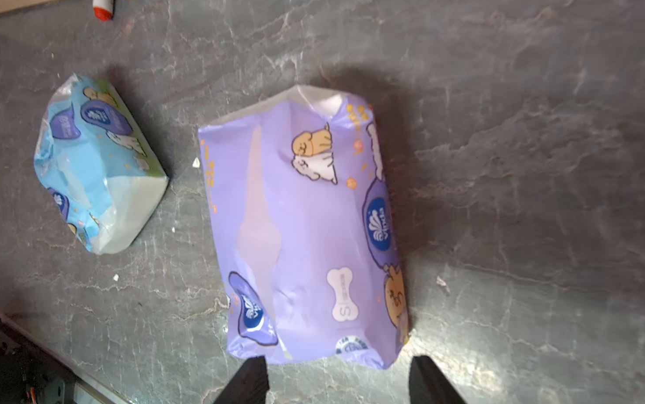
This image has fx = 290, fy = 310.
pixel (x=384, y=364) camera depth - 0.14 m
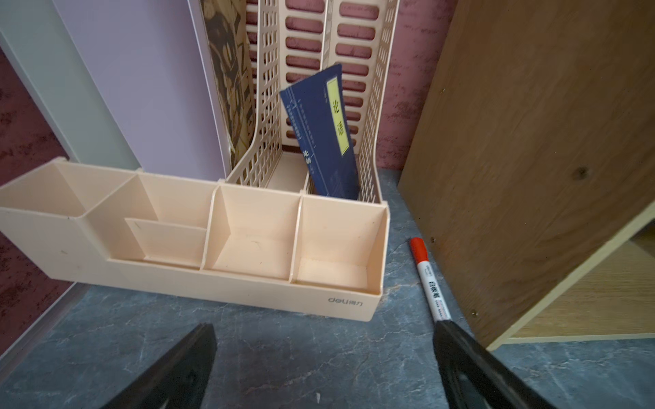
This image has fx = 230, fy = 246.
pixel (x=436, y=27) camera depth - 0.37 m
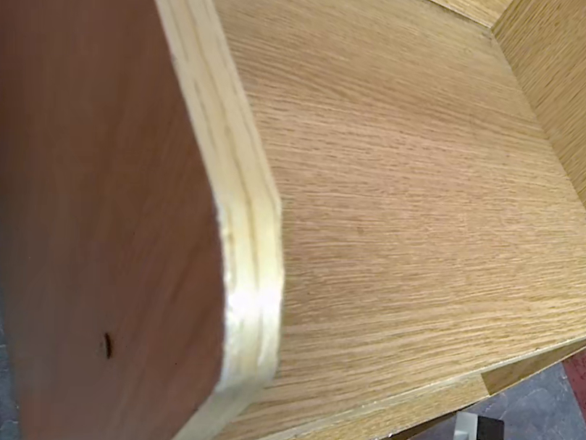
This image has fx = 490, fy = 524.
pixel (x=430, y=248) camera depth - 0.22 m
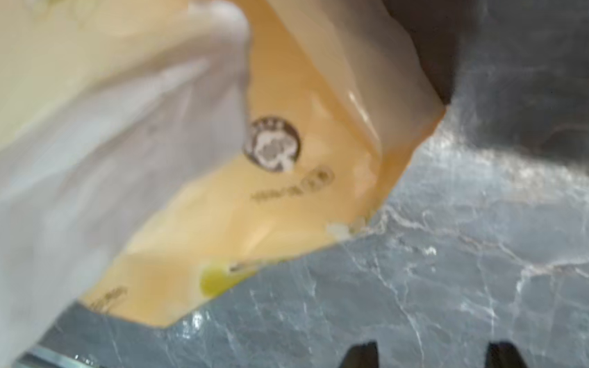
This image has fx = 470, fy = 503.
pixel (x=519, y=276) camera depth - 0.14 m
